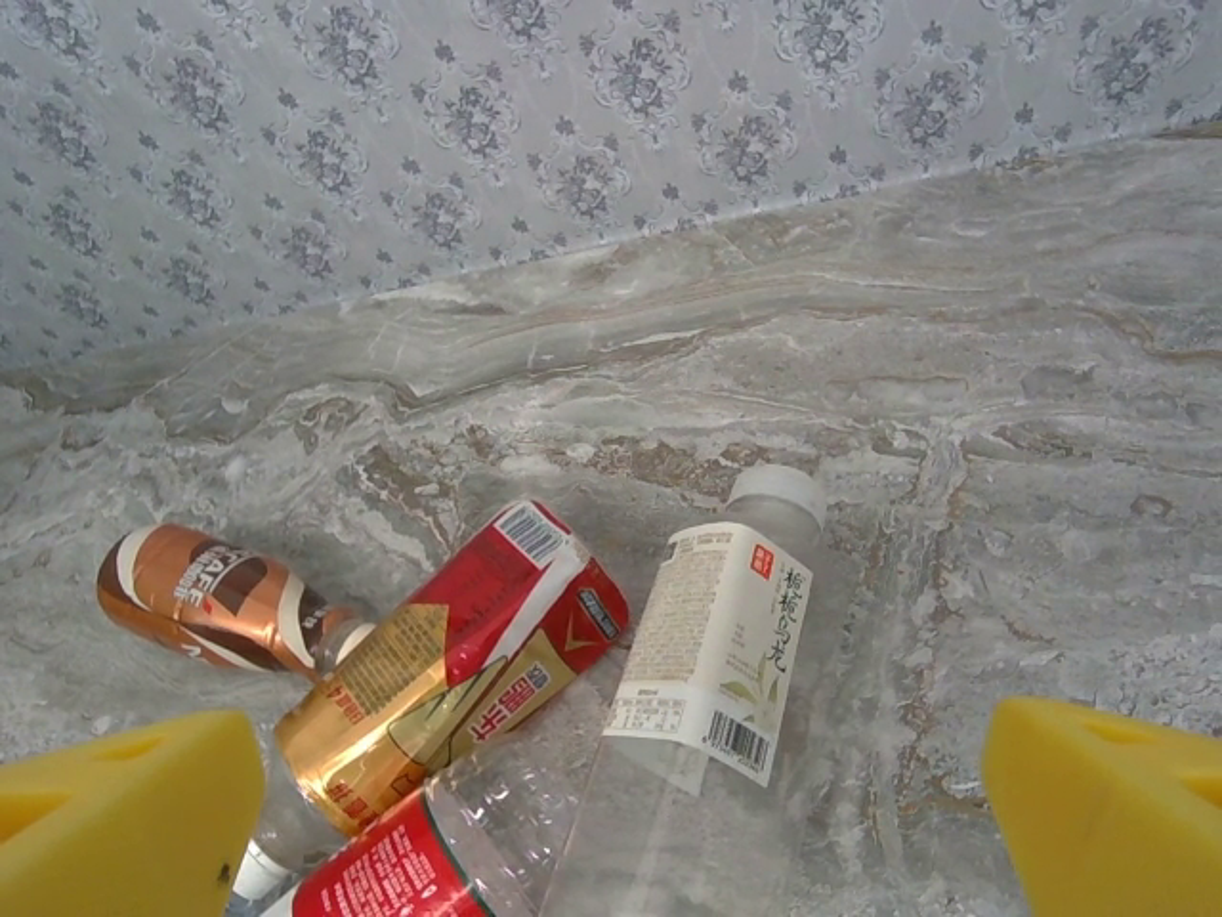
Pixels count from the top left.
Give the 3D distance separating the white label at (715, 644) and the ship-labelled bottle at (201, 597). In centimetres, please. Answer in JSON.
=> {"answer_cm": 25.5}
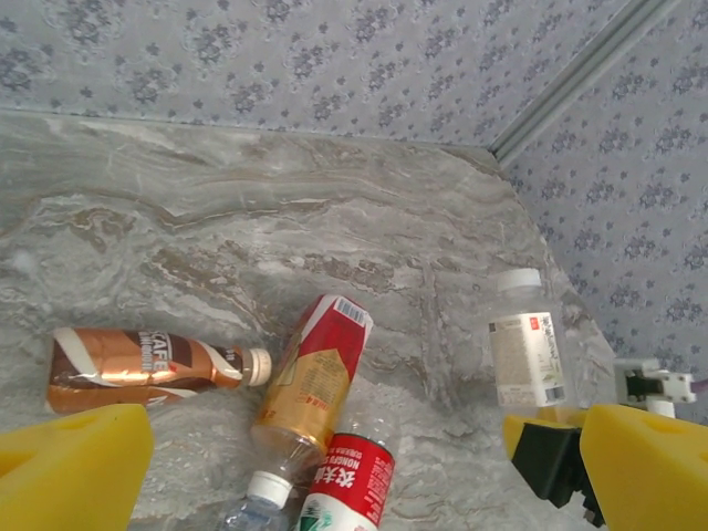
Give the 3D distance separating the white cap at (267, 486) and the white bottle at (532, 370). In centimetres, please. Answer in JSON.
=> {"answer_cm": 23.6}
